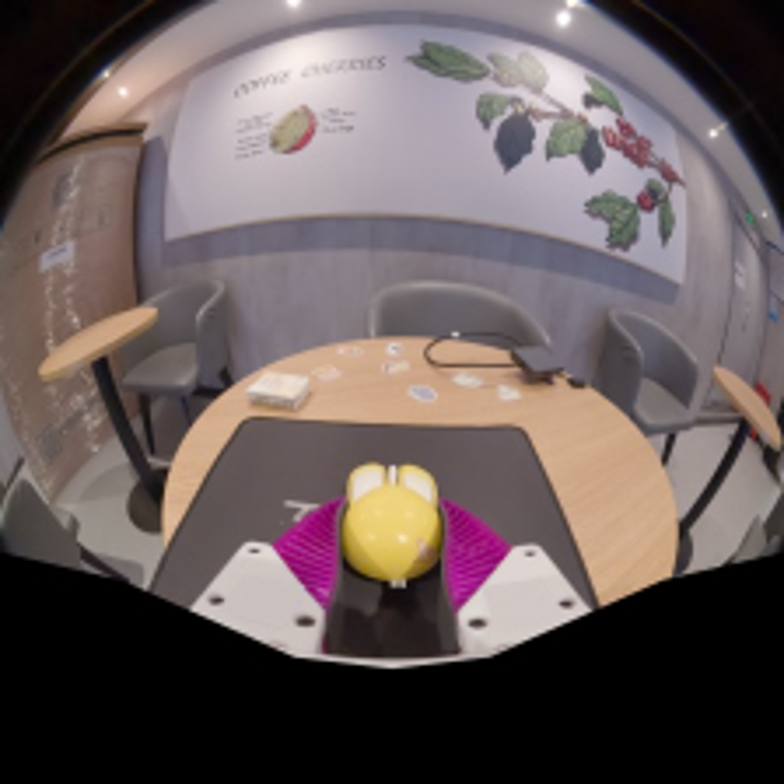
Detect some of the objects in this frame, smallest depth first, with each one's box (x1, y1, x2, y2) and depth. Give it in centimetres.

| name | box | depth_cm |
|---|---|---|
| black mat | [150, 420, 598, 626] | 22.2 |
| white box | [245, 371, 312, 410] | 33.1 |
| black power adapter | [511, 346, 564, 385] | 40.1 |
| gray chair | [368, 280, 550, 346] | 110.2 |
| gray chair | [119, 280, 231, 455] | 127.8 |

